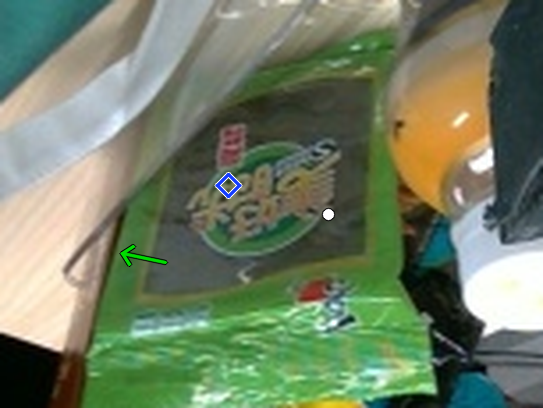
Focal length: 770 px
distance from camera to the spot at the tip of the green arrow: 0.279 metres
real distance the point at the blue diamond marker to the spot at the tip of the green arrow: 0.046 metres
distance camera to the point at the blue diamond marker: 0.287 metres
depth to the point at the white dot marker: 0.260 metres
